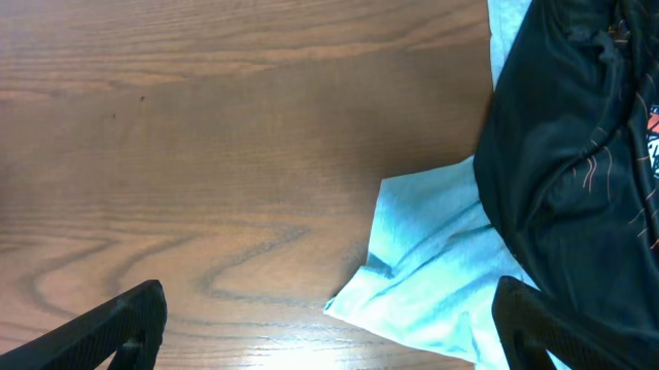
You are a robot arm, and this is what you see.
Please report the distance between the lens and the spot at (85, 262).
Answer:
333 millimetres
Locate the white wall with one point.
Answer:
No white wall visible
